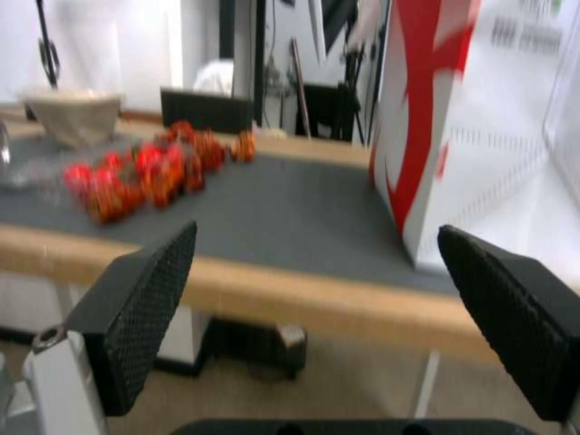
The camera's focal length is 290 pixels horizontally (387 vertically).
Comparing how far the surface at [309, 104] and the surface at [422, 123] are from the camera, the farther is the surface at [309, 104].
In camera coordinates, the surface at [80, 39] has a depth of 858 mm.
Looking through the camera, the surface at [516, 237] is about 256 mm away.
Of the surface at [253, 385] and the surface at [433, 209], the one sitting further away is the surface at [253, 385].
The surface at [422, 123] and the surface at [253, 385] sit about 1079 mm from each other.
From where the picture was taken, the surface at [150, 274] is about 84 mm away.
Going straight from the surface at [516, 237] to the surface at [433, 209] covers 76 mm.
